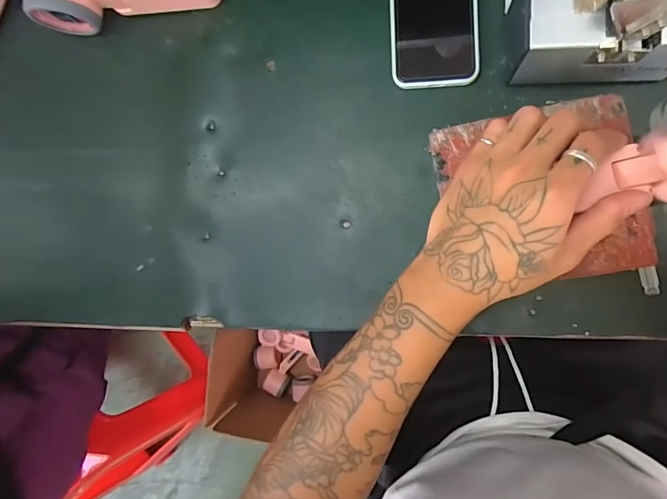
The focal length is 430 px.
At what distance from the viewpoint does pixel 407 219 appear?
38.4cm

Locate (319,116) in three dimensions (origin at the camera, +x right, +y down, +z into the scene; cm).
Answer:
(-1.2, -12.3, 38.8)

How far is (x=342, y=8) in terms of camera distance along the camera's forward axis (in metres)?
0.373

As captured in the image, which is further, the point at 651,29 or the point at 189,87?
the point at 189,87

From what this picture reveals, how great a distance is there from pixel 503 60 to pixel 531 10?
77 millimetres

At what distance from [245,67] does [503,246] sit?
284 millimetres

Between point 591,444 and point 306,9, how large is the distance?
0.518 m

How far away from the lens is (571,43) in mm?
269

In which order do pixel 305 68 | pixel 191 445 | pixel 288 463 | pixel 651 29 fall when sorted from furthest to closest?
pixel 191 445
pixel 305 68
pixel 288 463
pixel 651 29

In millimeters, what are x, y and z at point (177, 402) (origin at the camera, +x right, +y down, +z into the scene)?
(-344, 336, 1042)

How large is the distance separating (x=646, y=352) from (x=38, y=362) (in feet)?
2.492

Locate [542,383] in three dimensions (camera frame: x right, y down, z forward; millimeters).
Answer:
(236, 148, 486)

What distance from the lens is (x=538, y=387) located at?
488mm

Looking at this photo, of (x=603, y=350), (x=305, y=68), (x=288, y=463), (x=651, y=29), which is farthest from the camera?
(x=603, y=350)

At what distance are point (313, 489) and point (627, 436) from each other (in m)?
0.341

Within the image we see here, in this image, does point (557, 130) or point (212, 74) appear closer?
point (557, 130)

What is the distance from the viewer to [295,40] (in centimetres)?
38.8

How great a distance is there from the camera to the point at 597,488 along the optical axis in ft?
1.170

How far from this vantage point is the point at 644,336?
34.4cm

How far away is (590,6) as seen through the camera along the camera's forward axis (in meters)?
0.261

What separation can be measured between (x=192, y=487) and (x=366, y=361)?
45.90 inches

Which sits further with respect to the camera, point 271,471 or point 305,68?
point 305,68

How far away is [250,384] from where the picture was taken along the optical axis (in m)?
1.134
